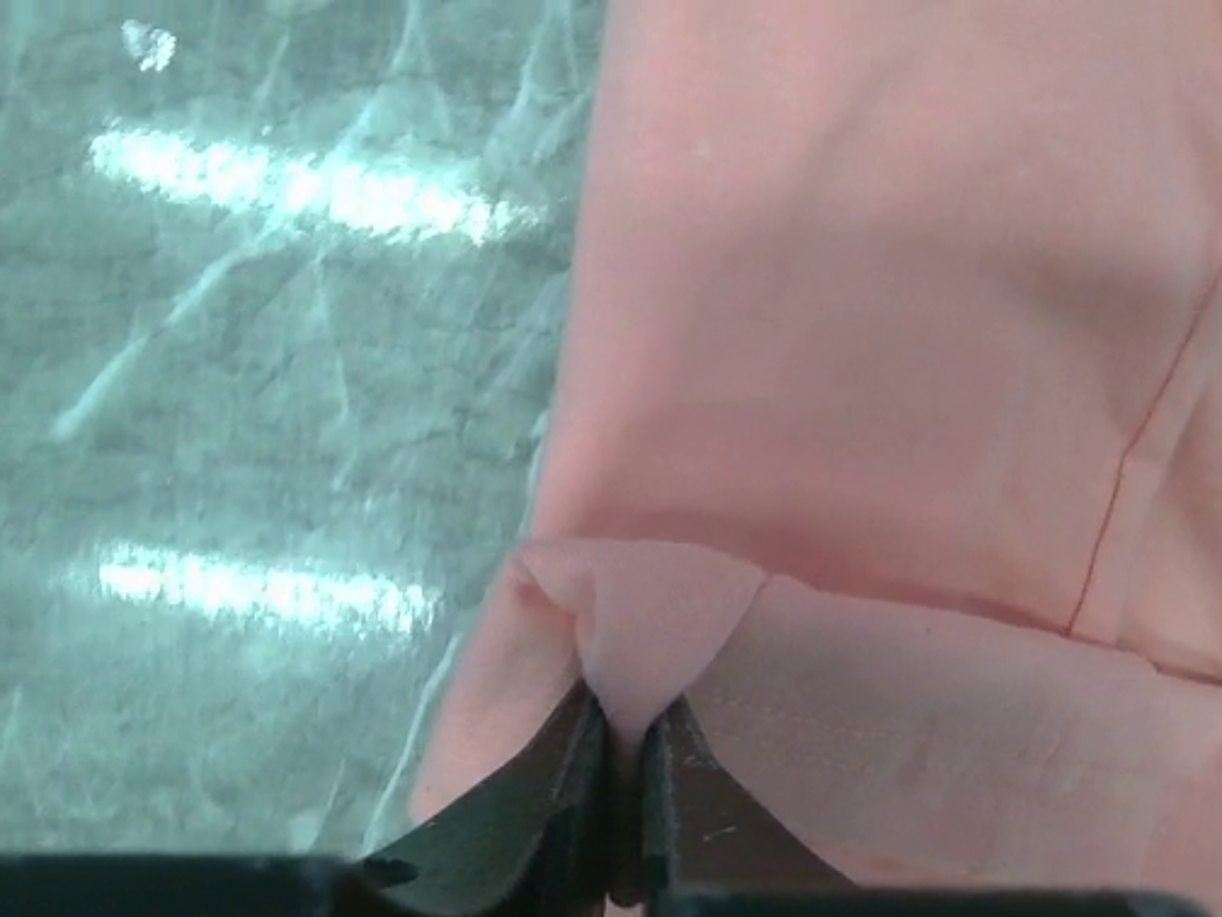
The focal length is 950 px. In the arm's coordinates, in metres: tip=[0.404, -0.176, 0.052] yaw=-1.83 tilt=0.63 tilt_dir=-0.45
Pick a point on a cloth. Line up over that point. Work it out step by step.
Cloth: pixel (1000, 425)
Spot straight below the gripper: (616, 630)
Error right in the picture ≈ 0.071 m
Error up in the picture ≈ 0.040 m
Picture right, in the arm's axes = (cos(yaw), sin(yaw)) = (cos(-1.83), sin(-1.83)) = (-0.256, -0.967)
Picture up, in the arm's axes = (-sin(yaw), cos(yaw)) = (0.967, -0.256)
Move = error right × picture right + error up × picture up = 0.071 × (-0.256, -0.967) + 0.040 × (0.967, -0.256) = (0.021, -0.079) m
Target = tip + move = (0.404, -0.176) + (0.021, -0.079) = (0.425, -0.255) m
Length of the move = √(0.021² + (-0.079)²) = 0.082 m
Lined up already (within 0.02 m)? 0.082 ≥ 0.02, so no
